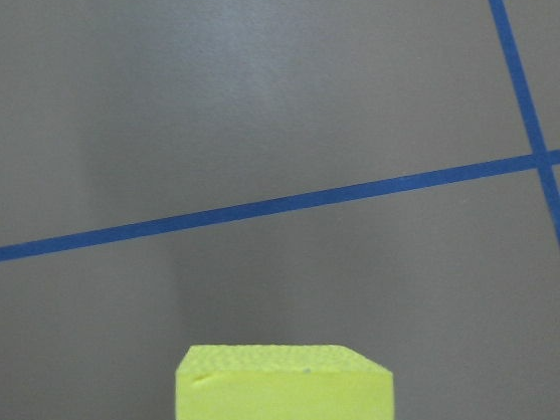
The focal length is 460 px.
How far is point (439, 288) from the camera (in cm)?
30.7
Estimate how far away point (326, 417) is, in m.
0.121
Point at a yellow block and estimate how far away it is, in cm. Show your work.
Position in the image: (250, 389)
Opposite edges: (176, 390), (392, 390)
Apparent span = 392 − 176 = 216 px
Physical span ≈ 5.8 cm
Distance from the camera = focal length × physical span / apparent span = 460 × 5.8 / 216 = 12.4 cm
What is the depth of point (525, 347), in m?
0.298
